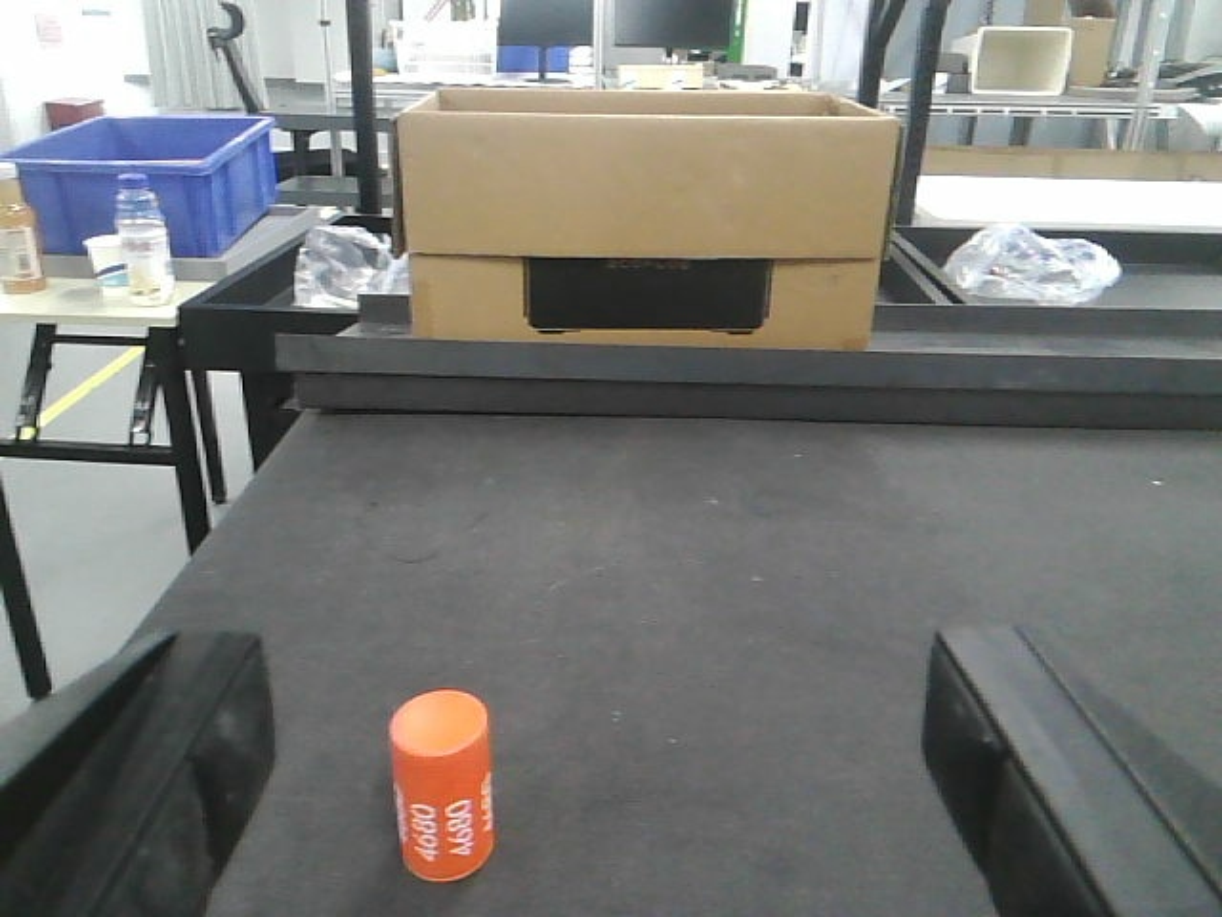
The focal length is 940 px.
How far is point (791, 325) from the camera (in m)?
0.94
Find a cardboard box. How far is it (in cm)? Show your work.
Position in the image: (608, 218)
Edge pixels: (403, 212), (886, 222)
Apparent span = √((886 - 403)² + (222 - 212)²) = 483 px
Real span ≈ 45.5 cm
Distance from the camera = focal length × real span / apparent span = 940 × 45.5 / 483 = 88.6 cm
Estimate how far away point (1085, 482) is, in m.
0.84
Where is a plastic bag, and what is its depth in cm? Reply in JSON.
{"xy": [1007, 262], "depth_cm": 160.5}
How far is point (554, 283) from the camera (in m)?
0.91
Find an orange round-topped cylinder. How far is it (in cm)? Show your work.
Position in the image: (440, 730)
Edge pixels: (436, 690), (450, 879)
Apparent span = √((450 - 436)² + (879 - 690)²) = 190 px
Real span ≈ 9.0 cm
Distance from the camera = focal length × real span / apparent span = 940 × 9.0 / 190 = 44.5 cm
